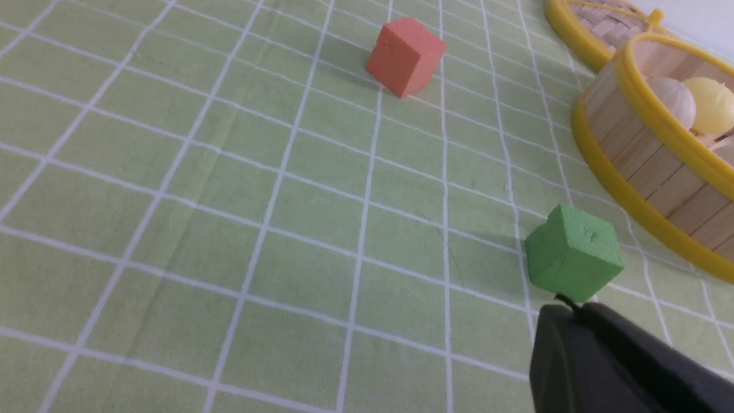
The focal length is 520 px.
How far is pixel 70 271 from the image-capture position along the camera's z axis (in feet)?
0.64

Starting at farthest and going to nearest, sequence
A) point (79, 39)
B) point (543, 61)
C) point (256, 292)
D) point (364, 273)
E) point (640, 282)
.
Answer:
point (543, 61)
point (640, 282)
point (79, 39)
point (364, 273)
point (256, 292)

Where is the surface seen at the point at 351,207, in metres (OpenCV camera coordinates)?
(-0.008, 0.001, 0.273)

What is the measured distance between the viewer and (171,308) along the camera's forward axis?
200 mm

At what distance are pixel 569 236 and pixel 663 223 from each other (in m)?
0.14

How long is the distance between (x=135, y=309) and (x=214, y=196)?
0.220 feet

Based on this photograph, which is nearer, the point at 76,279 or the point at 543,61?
the point at 76,279

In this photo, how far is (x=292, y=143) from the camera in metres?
0.29

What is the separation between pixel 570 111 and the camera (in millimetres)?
450

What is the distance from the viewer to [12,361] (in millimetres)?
168

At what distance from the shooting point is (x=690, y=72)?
0.49 m

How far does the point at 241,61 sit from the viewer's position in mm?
321

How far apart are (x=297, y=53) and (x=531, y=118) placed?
7.51 inches

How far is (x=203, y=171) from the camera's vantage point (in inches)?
9.89

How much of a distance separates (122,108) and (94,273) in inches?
3.82

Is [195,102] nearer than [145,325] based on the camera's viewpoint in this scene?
No

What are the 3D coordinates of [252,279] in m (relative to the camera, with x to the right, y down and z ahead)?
(-0.049, 0.031, 0.222)

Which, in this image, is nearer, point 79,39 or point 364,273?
point 364,273

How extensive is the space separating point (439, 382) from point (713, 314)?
0.22 metres

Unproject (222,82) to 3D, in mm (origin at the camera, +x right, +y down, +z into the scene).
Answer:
(-82, -71, 301)

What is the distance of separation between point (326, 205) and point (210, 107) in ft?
0.28

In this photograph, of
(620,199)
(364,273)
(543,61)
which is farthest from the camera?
(543,61)

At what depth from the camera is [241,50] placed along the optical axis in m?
0.33
